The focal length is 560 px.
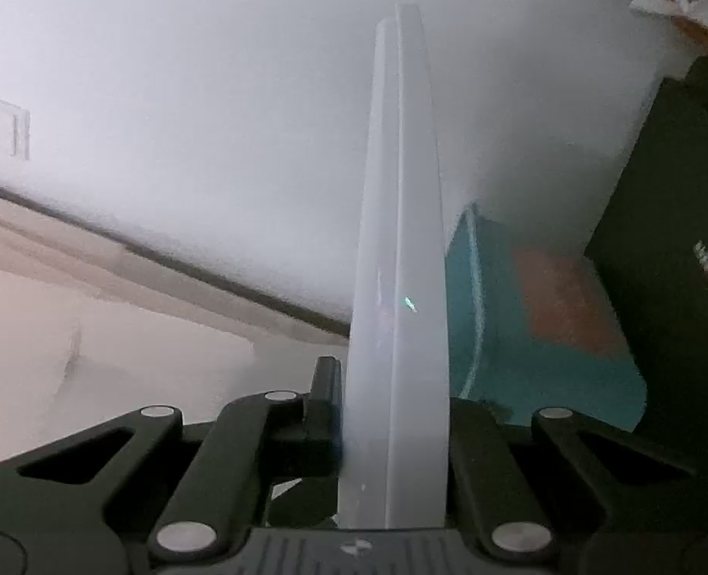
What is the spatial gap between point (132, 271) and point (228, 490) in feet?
2.44

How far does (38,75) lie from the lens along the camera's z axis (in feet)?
2.10

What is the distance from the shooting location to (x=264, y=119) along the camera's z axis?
63.7cm

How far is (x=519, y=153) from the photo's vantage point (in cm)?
60.9

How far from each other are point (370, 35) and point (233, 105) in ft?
0.60

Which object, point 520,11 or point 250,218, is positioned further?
point 250,218

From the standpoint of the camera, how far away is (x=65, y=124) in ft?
2.24

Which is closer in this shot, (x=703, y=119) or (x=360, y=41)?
(x=703, y=119)

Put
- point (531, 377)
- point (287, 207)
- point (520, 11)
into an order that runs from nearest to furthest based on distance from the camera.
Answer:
point (531, 377)
point (520, 11)
point (287, 207)

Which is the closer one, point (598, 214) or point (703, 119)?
point (703, 119)

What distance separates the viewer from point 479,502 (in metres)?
0.07

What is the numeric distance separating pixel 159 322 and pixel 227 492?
64.2 centimetres

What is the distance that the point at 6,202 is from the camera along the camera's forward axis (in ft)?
2.45

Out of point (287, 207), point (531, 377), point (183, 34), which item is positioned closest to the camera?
point (531, 377)

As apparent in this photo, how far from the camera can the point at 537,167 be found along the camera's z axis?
61.5cm

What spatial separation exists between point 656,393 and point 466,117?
35.8 centimetres

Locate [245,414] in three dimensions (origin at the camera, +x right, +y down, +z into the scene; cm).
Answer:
(-1.8, 2.1, 9.2)

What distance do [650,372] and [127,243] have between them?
69.5 cm

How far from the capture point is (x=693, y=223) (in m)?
0.39

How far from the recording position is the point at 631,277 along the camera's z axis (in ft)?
1.55

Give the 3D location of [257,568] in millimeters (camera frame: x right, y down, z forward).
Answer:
(-10, 31, 56)

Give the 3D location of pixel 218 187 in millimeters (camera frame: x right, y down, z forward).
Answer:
(-172, -126, 704)

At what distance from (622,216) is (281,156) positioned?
1.290 feet
